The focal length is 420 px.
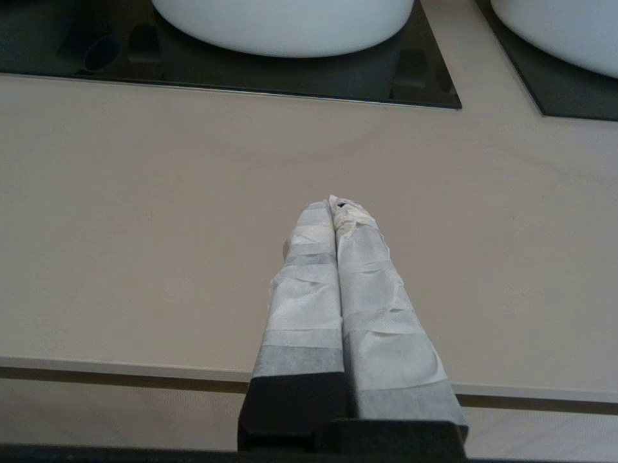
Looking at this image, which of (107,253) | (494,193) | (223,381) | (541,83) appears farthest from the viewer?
(541,83)

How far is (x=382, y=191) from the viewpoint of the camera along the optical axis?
32.6 cm

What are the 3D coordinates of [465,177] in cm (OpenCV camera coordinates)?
(12.9, -4.4, 34.3)

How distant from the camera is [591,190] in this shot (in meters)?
0.34

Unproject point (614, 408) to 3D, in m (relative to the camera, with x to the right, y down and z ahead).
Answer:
(0.177, 0.103, 0.241)

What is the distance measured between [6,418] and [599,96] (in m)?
0.57

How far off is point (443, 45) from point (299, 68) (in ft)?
0.60

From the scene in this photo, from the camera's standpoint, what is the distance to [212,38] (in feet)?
1.38

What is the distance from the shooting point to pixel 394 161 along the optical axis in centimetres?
34.9

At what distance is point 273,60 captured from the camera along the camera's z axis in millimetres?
426

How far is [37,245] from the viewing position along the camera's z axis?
270mm

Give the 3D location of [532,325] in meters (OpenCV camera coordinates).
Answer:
(0.141, 0.060, 0.262)

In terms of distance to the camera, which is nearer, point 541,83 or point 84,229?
point 84,229

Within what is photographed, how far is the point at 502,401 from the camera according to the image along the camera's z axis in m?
0.24

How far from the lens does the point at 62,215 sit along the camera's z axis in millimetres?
288

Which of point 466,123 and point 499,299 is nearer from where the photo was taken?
point 499,299

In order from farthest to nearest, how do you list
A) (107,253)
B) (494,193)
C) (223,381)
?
(494,193) > (107,253) > (223,381)

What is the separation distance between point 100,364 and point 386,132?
0.29 meters

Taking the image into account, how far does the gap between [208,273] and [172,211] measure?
0.06 metres

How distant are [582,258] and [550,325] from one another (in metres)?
0.07

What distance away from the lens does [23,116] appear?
1.147 ft

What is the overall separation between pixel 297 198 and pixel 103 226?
14.0 cm
